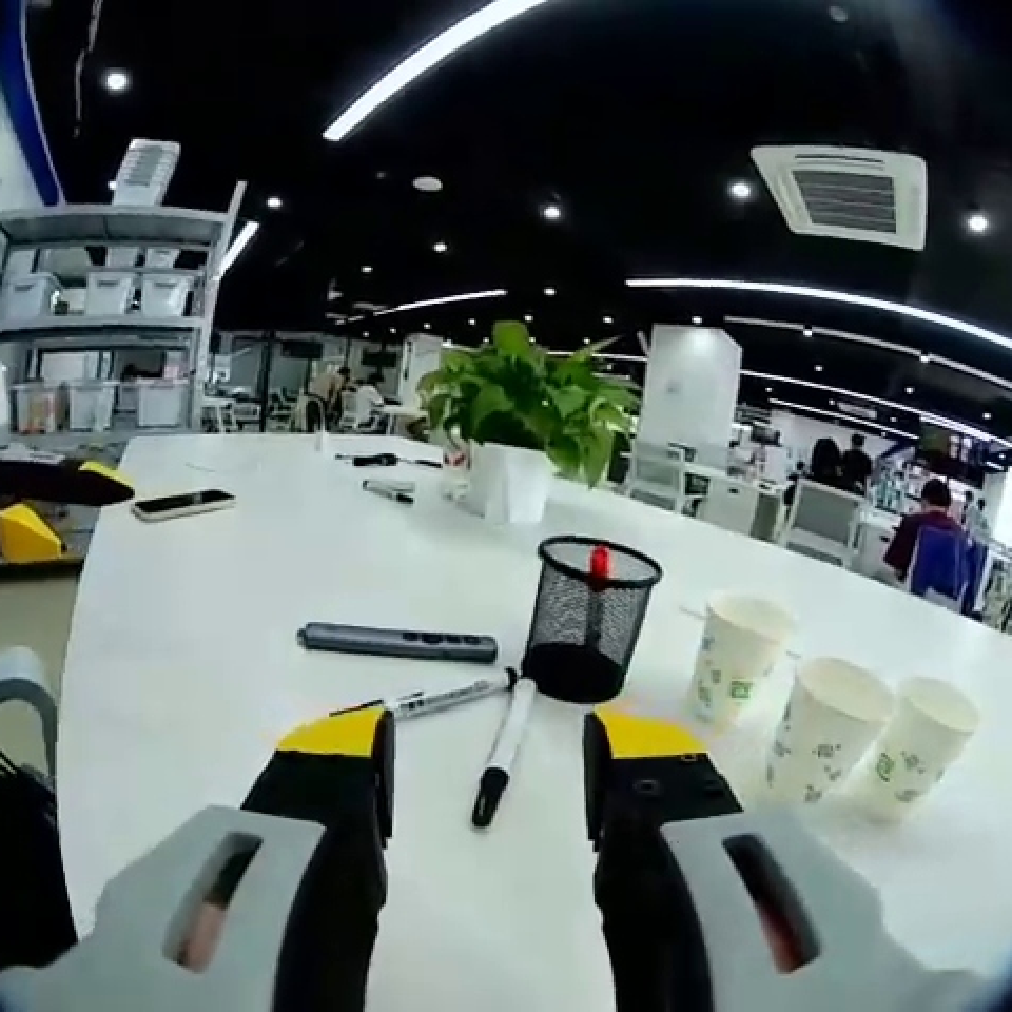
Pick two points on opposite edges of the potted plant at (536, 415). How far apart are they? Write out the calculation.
Actual span ≈ 25.8 cm
Edge pixels: (494, 330), (566, 475)
Apparent span = √((566 − 494)² + (475 − 330)²) = 162 px
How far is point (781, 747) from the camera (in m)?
0.179
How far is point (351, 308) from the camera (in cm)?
477.8
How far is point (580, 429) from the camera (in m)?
0.677
